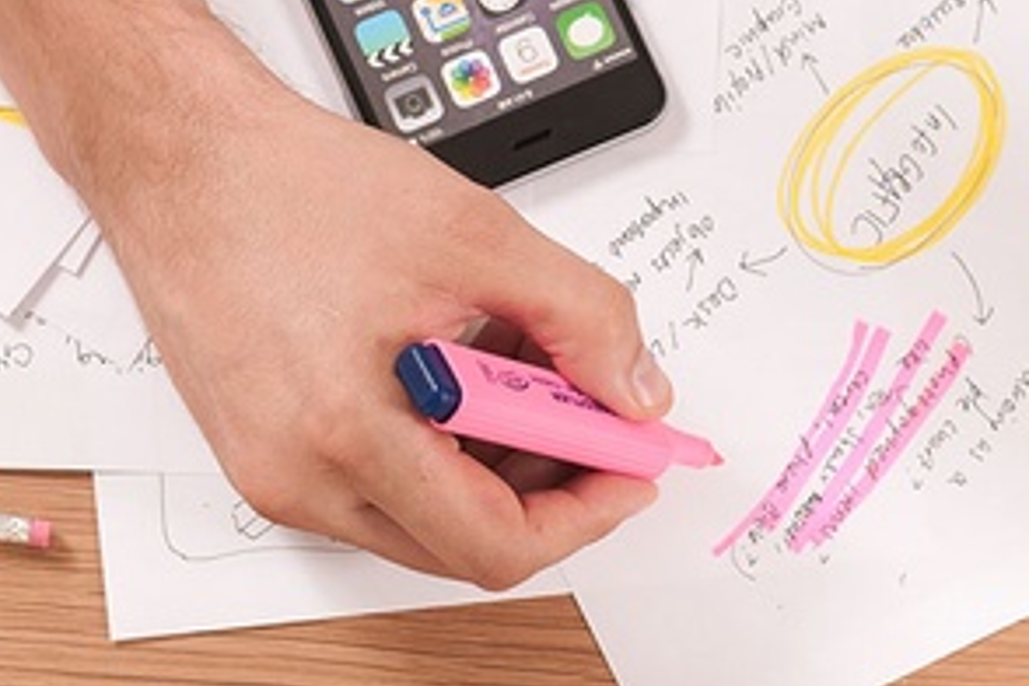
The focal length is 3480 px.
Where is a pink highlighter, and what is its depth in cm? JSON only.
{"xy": [537, 411], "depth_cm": 76.2}
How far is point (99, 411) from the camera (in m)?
0.813
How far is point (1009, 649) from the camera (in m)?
0.807
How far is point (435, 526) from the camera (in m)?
0.769
